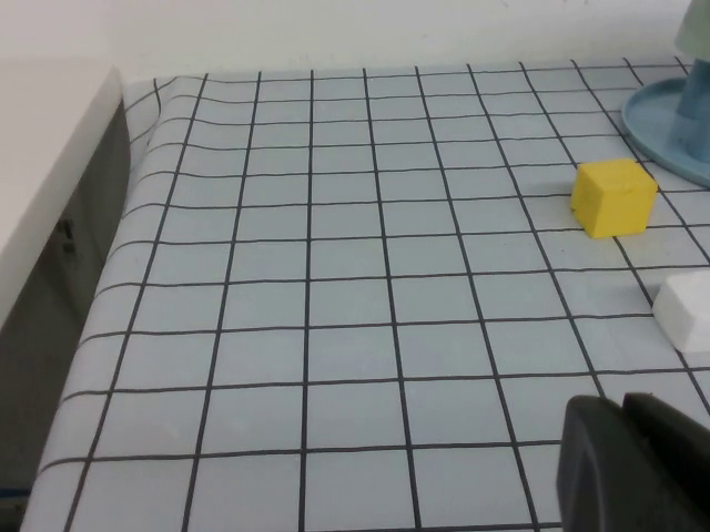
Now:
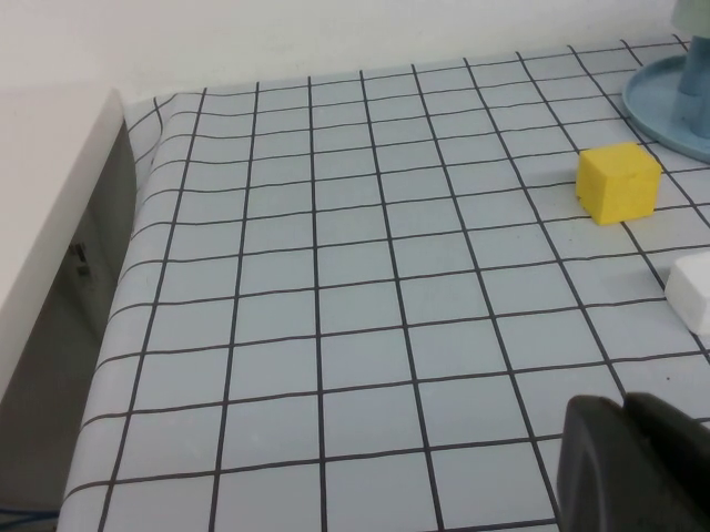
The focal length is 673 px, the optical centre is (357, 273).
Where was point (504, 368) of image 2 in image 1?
[490, 372]
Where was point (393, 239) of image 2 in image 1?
[387, 238]
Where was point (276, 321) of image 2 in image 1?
[265, 310]
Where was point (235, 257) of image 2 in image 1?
[228, 244]
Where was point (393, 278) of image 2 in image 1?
[385, 276]
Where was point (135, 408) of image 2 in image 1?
[117, 387]
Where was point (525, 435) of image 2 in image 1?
[507, 439]
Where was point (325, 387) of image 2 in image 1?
[311, 379]
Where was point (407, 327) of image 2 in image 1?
[396, 325]
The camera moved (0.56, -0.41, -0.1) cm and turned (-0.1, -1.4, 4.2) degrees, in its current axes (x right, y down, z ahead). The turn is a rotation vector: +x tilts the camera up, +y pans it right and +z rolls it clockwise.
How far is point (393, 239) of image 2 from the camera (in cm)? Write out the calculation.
In image 1: (387, 238)
Lens distortion: small
With the camera's turn undone = (387, 238) rotated by (0.1, 1.4, -4.2) degrees = (401, 234)
Disparity in x = 401 - 393 = 8 px, too small to triangulate
Depth by eye ≈ 47.6 cm
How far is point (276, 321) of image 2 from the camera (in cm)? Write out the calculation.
In image 1: (265, 310)
Lens distortion: small
With the camera's turn undone = (265, 310) rotated by (0.1, 1.4, -4.2) degrees = (285, 315)
Disparity in x = 285 - 276 = 9 px, too small to triangulate
Depth by eye ≈ 41.9 cm
